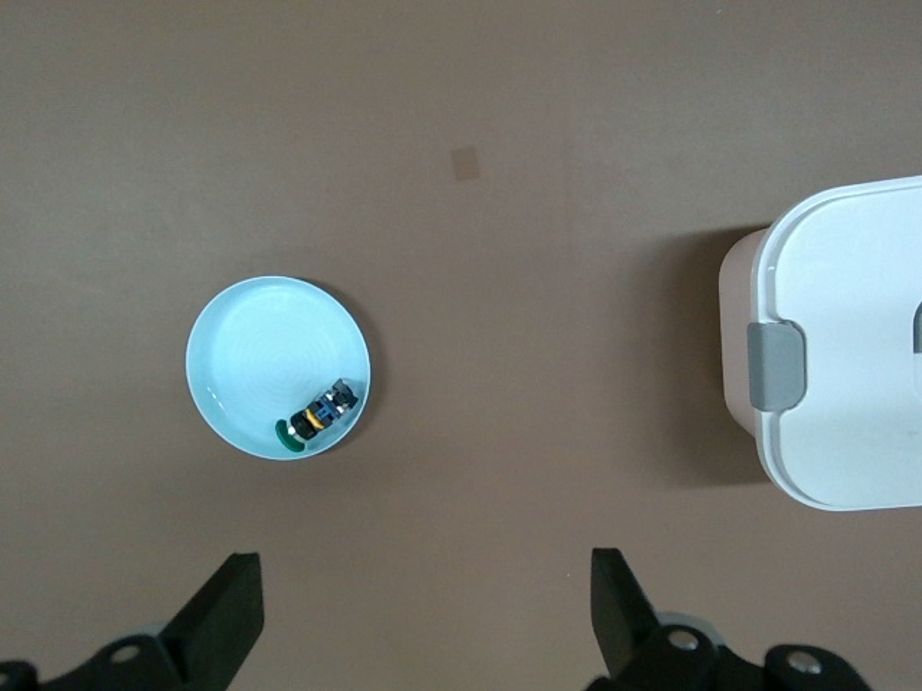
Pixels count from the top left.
Would a leftward sideways sweep of the gripper, in the camera's view, be the direction that could clip the green cap at (314, 418)?
Answer:
yes
To reach the white box at (849, 362) from the image centre, should the gripper move away from or towards the image's left edge?
Answer:
away from
